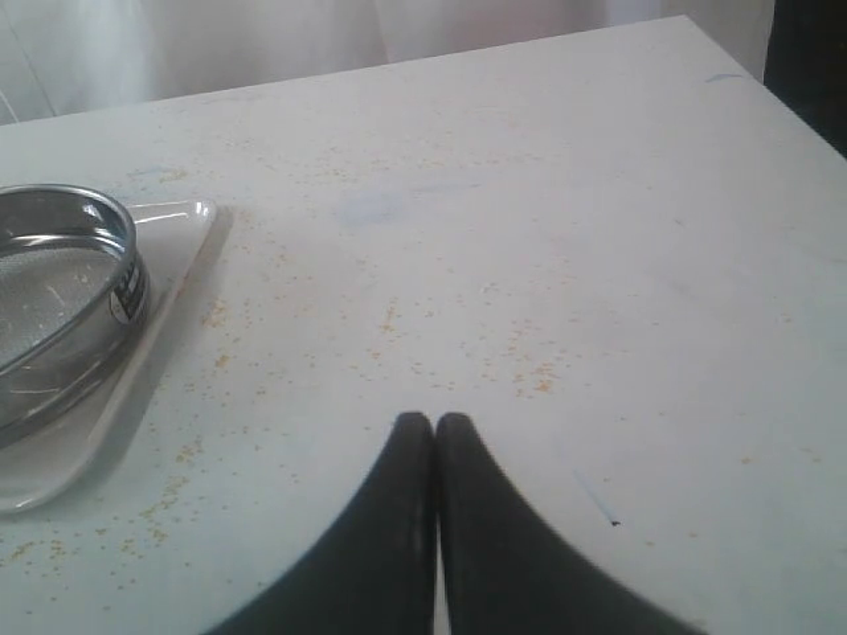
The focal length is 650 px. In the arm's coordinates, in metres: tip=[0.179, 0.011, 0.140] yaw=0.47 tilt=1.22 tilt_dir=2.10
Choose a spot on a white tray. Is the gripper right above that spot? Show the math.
White tray: pixel (43, 463)
Going straight down, the gripper lands: below the picture
Offset right in the picture ≈ -0.210 m
Offset up in the picture ≈ 0.121 m
Picture right, in the arm's axes = (cos(yaw), sin(yaw)) = (cos(0.47), sin(0.47)) = (0.892, 0.453)
Picture up, in the arm's axes = (-sin(yaw), cos(yaw)) = (-0.453, 0.892)
Move = offset right * picture right + offset up * picture up = -0.210 * (0.892, 0.453) + 0.121 * (-0.453, 0.892) = (-0.242, 0.013) m
New position = tip + move = (0.179, 0.011) + (-0.242, 0.013) = (-0.063, 0.024) m
Length of the move = sqrt((-0.242)^2 + 0.013^2) = 0.242 m
Lined up (within 0.02 m)? 0.242 >= 0.02, so no
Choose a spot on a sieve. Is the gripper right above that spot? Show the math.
Sieve: pixel (74, 283)
Going straight down, the gripper lands: below the picture
Offset right in the picture ≈ -0.251 m
Offset up in the picture ≈ 0.260 m
Picture right, in the arm's axes = (cos(yaw), sin(yaw)) = (cos(0.47), sin(0.47)) = (0.892, 0.453)
Picture up, in the arm's axes = (-sin(yaw), cos(yaw)) = (-0.453, 0.892)
Move = offset right * picture right + offset up * picture up = -0.251 * (0.892, 0.453) + 0.260 * (-0.453, 0.892) = (-0.342, 0.118) m
New position = tip + move = (0.179, 0.011) + (-0.342, 0.118) = (-0.163, 0.129) m
Length of the move = sqrt((-0.342)^2 + 0.118^2) = 0.362 m
Lined up (within 0.02 m)? 0.362 >= 0.02, so no
